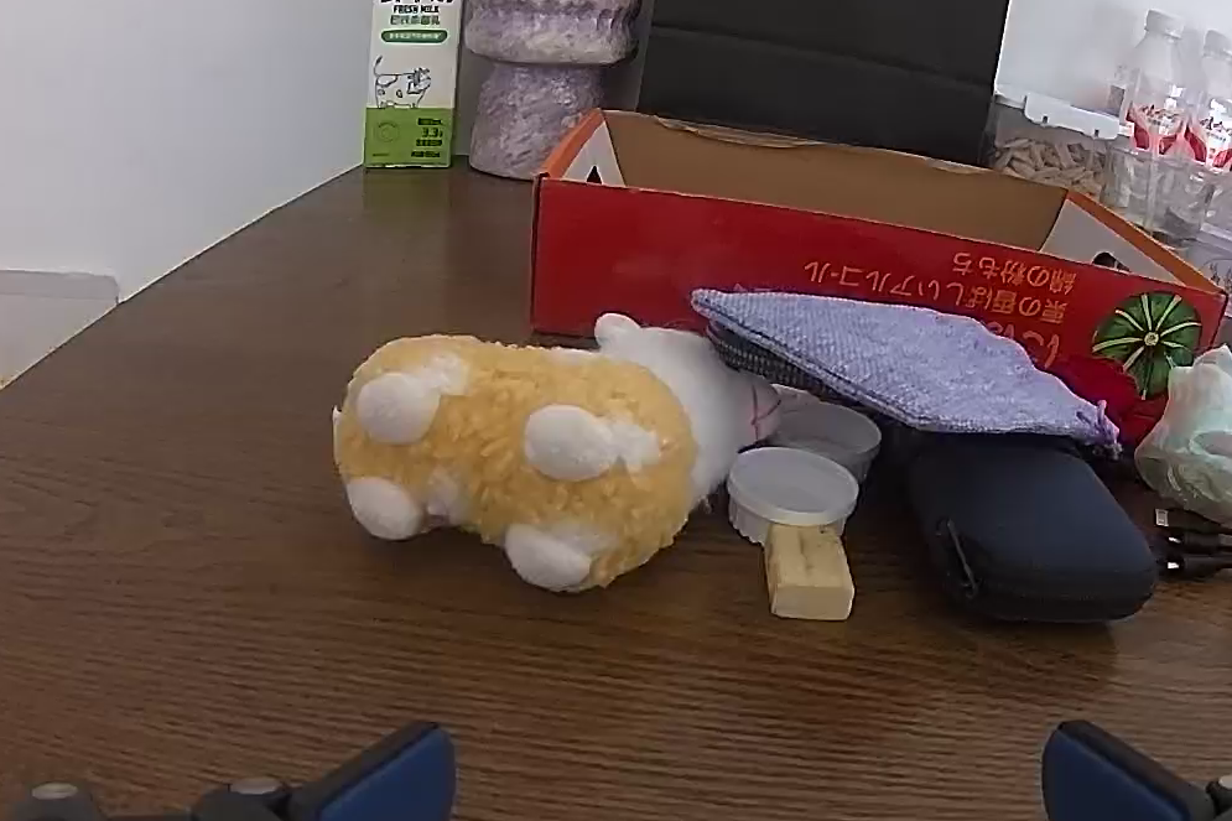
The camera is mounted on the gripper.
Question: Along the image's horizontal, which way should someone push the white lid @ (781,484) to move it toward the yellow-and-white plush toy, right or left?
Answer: left

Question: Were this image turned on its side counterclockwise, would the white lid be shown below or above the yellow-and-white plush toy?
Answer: above

